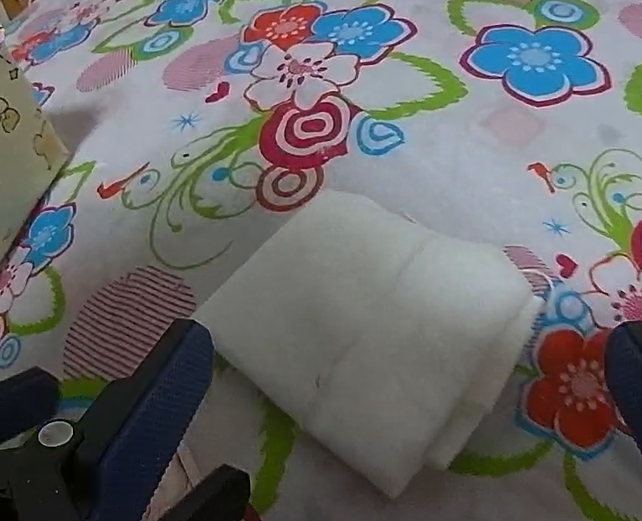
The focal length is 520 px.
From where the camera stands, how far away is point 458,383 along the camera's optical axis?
130 mm

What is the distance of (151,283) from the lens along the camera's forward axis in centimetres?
20.1

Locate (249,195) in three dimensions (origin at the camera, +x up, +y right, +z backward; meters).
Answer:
(0.028, -0.031, -0.221)

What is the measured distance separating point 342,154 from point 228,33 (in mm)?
169

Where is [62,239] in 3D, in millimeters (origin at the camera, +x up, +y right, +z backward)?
(6, -127, -229)

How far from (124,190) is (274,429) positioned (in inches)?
5.82

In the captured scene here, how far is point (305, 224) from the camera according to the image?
171mm

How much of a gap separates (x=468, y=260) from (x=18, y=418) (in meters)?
0.154

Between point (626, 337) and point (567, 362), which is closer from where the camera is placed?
point (626, 337)

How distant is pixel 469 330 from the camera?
13.4 cm

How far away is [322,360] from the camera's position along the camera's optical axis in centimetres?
14.4

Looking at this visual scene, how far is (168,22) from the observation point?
370mm

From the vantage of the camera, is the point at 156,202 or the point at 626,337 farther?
the point at 156,202

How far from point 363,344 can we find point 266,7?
0.298 metres

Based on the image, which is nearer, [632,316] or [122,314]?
[632,316]

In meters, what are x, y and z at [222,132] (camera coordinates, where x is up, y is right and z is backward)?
(0.063, -0.051, -0.255)

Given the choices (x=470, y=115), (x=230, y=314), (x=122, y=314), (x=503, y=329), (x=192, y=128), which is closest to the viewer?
(x=503, y=329)

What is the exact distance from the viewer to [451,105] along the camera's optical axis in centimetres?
23.0

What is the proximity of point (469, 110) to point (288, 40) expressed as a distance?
0.457 feet

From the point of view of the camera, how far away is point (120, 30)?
38.6 centimetres

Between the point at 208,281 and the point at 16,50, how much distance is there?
0.420 m

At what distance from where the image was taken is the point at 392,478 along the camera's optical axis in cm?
12.7

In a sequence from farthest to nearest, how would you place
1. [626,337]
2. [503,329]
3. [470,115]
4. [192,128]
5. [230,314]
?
[192,128] > [470,115] > [230,314] > [503,329] > [626,337]
